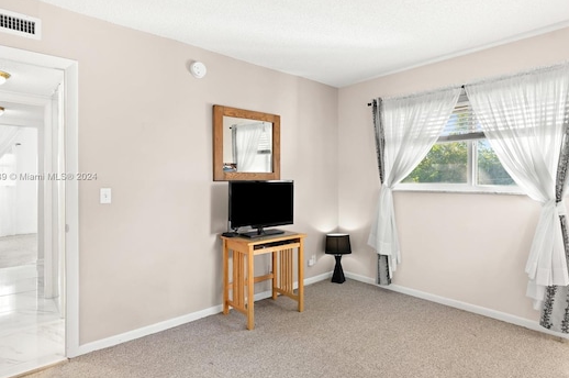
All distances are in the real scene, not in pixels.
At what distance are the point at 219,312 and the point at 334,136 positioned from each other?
8.53ft

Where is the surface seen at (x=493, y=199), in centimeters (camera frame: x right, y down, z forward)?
(198, 10, 316)

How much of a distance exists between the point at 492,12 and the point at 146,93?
285 cm

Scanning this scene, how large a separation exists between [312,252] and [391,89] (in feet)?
7.30

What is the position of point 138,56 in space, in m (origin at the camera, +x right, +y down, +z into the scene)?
(-1.22, -1.12, 2.97)

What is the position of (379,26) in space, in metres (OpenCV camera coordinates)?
(0.79, -1.35, 2.79)

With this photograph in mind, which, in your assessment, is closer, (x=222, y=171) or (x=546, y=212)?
(x=546, y=212)

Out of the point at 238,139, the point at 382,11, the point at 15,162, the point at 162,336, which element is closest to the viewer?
the point at 382,11

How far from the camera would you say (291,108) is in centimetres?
414

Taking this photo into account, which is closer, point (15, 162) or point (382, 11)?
point (382, 11)

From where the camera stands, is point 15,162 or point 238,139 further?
point 15,162

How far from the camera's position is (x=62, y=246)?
335cm

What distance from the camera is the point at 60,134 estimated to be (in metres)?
3.53

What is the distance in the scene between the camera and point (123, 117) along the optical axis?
2.90m

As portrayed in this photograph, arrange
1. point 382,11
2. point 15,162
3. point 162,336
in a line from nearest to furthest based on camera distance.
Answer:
point 382,11 < point 162,336 < point 15,162

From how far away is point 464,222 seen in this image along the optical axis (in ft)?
11.1

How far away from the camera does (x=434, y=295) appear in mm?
3669

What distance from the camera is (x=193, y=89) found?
3300 millimetres

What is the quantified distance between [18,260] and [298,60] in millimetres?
5499

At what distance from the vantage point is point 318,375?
235 cm

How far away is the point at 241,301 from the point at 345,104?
9.23 feet

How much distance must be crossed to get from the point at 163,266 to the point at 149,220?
431 mm

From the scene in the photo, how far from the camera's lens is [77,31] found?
8.78ft
